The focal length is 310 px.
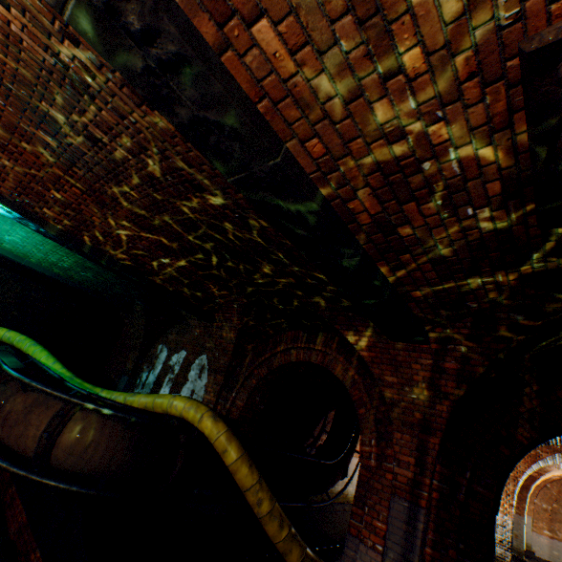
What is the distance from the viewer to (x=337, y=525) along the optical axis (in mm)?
10373

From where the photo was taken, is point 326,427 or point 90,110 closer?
point 90,110

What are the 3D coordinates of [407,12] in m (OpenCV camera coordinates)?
(0.60, -1.27, 1.47)

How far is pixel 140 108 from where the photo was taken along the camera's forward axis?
242 cm

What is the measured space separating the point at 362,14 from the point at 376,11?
0.20 ft

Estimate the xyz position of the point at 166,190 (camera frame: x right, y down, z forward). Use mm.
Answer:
(-1397, -1102, 3769)

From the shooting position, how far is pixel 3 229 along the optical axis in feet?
25.3

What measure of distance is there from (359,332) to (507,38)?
407 cm

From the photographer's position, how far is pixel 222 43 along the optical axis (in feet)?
5.52

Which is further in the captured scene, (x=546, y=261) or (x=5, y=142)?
(x=5, y=142)

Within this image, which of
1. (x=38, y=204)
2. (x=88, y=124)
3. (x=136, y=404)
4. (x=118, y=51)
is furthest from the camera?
(x=136, y=404)

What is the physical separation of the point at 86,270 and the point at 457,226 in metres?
9.52

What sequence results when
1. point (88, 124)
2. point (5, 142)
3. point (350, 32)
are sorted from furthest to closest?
point (5, 142), point (88, 124), point (350, 32)

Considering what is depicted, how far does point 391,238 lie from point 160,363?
9764mm

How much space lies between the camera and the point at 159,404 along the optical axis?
21.2ft

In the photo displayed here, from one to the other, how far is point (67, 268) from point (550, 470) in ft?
67.8

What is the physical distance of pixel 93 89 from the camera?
2508 millimetres

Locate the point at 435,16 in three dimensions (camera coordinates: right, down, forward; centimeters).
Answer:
(73, -125, 147)

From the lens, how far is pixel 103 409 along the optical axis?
475 centimetres

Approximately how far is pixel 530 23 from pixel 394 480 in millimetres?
5194

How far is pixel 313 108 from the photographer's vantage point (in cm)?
191

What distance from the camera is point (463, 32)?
1498 millimetres

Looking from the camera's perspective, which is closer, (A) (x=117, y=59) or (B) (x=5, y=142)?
(A) (x=117, y=59)
